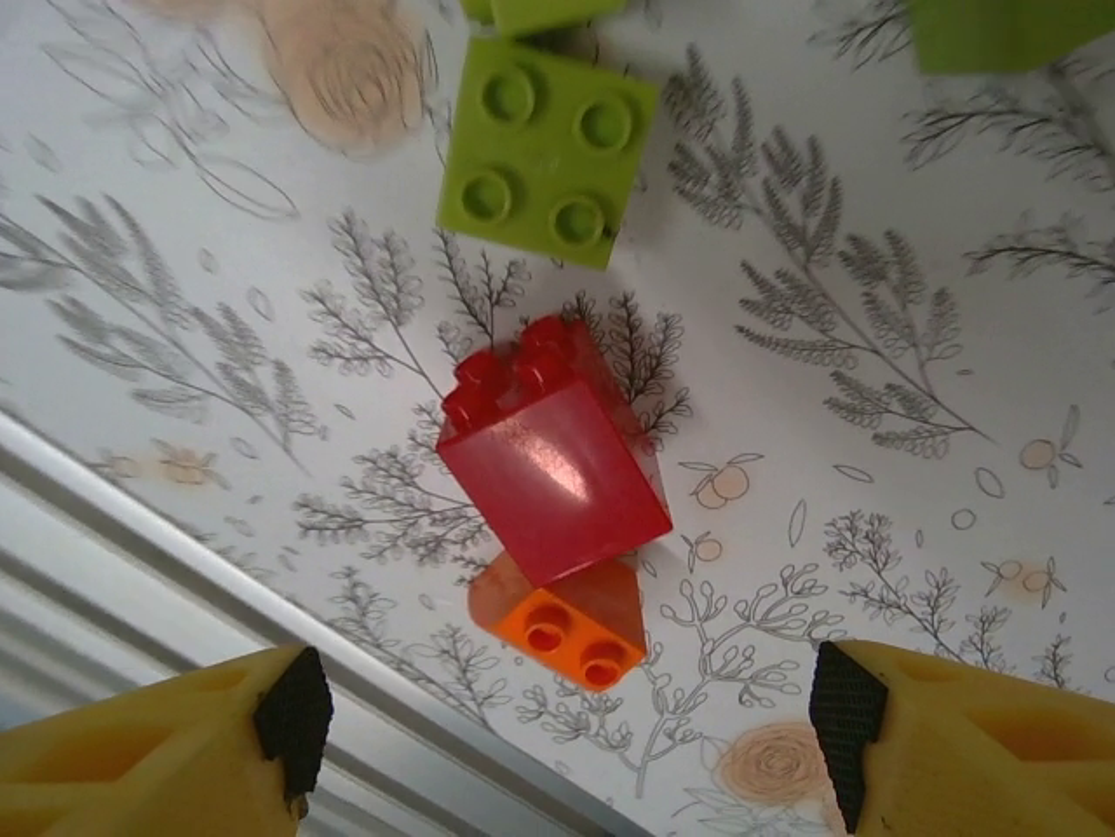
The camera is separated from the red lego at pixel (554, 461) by 13 cm.
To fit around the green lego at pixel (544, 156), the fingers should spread 3 cm.
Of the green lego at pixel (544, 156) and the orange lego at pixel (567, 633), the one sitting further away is the orange lego.
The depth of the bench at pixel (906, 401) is 15 cm.
